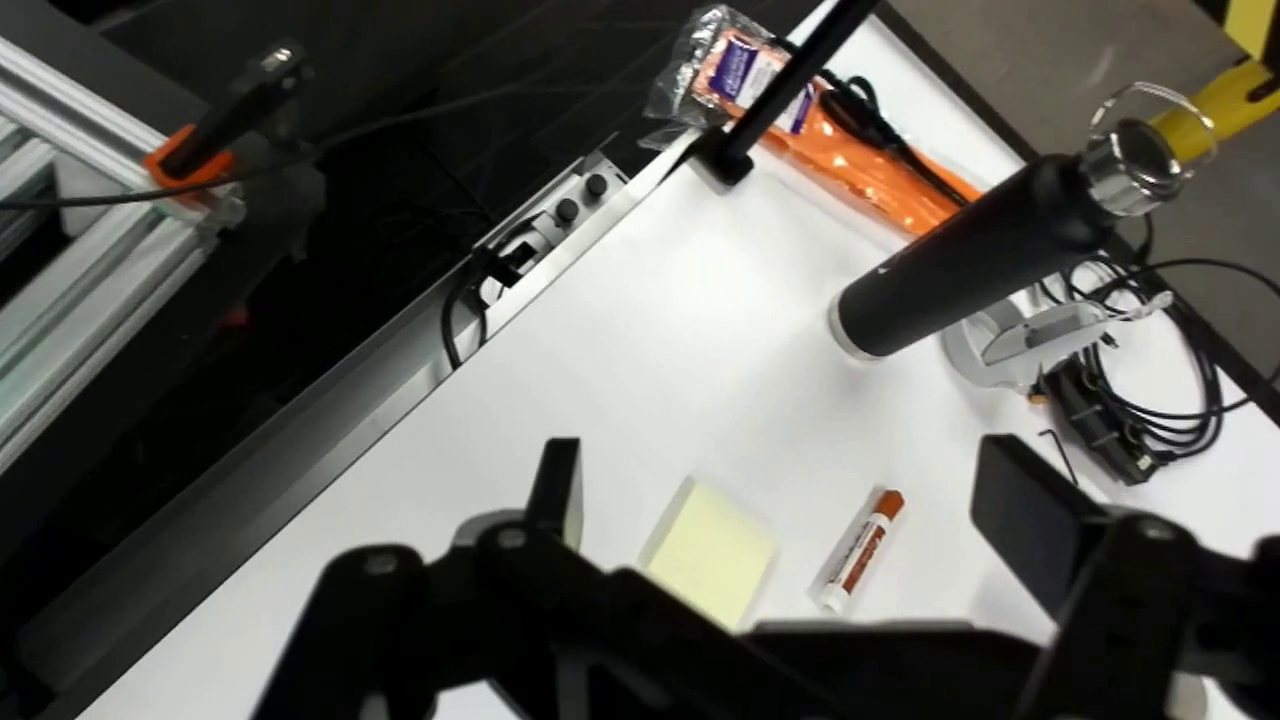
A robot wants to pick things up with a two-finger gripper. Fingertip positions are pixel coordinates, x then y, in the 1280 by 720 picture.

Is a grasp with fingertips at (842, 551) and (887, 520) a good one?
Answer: No

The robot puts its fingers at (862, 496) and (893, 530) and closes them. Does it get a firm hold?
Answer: Yes

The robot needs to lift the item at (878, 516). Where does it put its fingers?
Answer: [[845, 523], [879, 555]]

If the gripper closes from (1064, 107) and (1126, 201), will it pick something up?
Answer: No

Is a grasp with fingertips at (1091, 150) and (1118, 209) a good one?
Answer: No

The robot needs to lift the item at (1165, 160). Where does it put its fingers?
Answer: [[1081, 127], [1129, 233]]

